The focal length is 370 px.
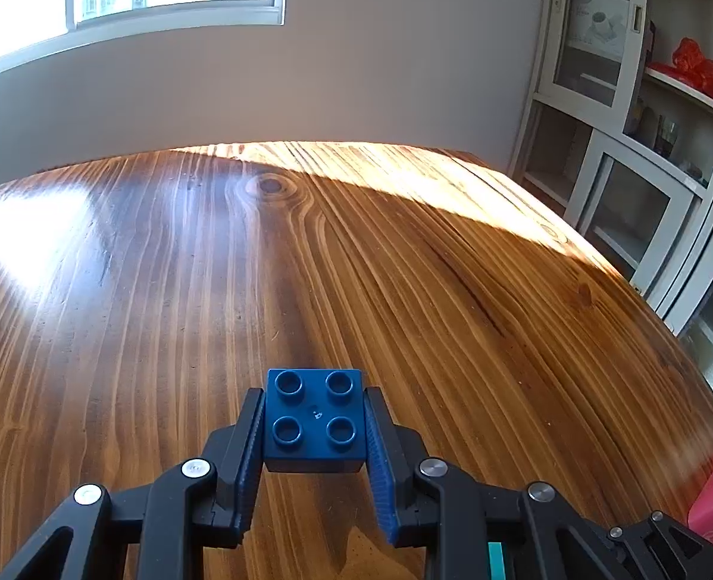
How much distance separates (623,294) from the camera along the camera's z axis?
378 millimetres

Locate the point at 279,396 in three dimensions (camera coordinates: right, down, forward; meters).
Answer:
(-0.023, 0.032, 0.106)

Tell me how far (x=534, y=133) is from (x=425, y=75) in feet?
1.769

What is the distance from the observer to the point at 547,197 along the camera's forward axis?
4.442 ft

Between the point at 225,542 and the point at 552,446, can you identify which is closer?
the point at 225,542

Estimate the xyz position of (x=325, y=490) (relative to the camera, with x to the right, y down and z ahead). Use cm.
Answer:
(-1.4, 10.3, 16.9)

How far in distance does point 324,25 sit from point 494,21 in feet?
2.055

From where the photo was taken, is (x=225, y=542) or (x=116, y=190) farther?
(x=116, y=190)

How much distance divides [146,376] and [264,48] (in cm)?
102.1

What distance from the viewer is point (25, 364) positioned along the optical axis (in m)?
0.179

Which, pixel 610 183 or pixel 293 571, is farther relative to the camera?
pixel 610 183

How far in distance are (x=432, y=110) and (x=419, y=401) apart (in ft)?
3.884

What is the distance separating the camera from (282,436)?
0.099m

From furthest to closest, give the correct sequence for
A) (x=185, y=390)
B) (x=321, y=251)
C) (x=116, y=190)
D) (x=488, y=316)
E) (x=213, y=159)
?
(x=213, y=159) → (x=116, y=190) → (x=321, y=251) → (x=488, y=316) → (x=185, y=390)

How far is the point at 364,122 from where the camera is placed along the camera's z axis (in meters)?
1.115

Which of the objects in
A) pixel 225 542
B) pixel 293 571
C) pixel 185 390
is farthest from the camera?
pixel 185 390

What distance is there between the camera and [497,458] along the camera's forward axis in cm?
19.6

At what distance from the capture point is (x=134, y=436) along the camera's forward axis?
6.59 inches

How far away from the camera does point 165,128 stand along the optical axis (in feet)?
2.994

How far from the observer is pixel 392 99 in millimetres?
1088

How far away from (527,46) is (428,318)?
1.384 meters

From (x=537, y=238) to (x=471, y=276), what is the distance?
0.171 meters

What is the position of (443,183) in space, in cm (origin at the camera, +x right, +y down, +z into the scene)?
(13.3, -15.9, 52.5)
